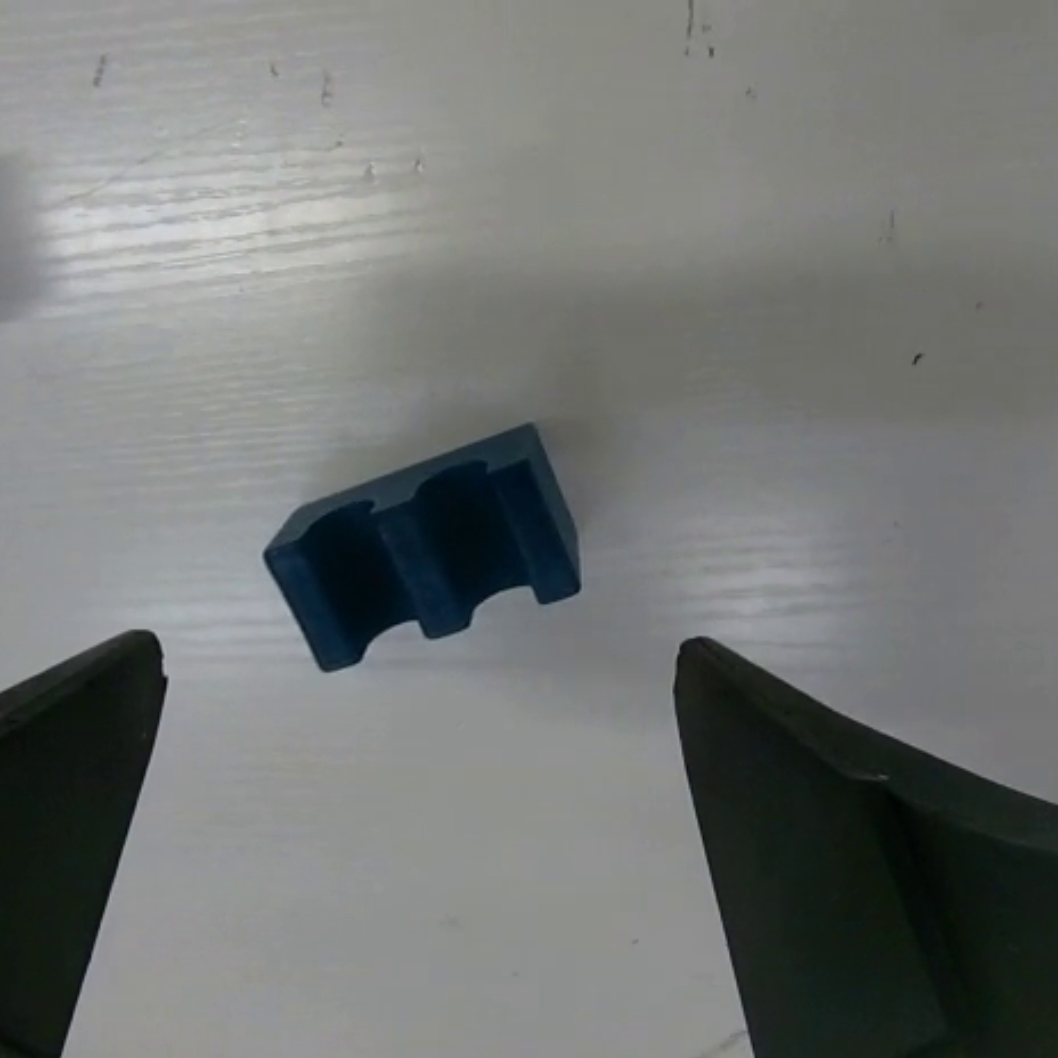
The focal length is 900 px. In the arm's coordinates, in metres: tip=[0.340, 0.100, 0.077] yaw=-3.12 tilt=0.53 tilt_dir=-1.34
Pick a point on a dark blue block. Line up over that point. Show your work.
Dark blue block: at (466, 525)
Going straight down, the gripper lands at: (443, 573)
Gap right in the image ~ 0.003 m
Gap up in the image ~ 0.007 m
Image right, in the arm's axes = (cos(yaw), sin(yaw)) = (cos(-3.12), sin(-3.12)) = (-1.000, -0.022)
Image up, in the arm's axes = (-sin(yaw), cos(yaw)) = (0.022, -1.000)
Move = gap right * image right + gap up * image up = 0.003 * (-1.000, -0.022) + 0.007 * (0.022, -1.000) = (-0.003, -0.007) m
Target = tip + move = (0.340, 0.100) + (-0.003, -0.007) = (0.337, 0.093) m
Distance to move = sqrt((-0.003)**2 + (-0.007)**2) = 0.008 m
Lined up before moving (within 0.02 m)? 0.008 < 0.02, so yes
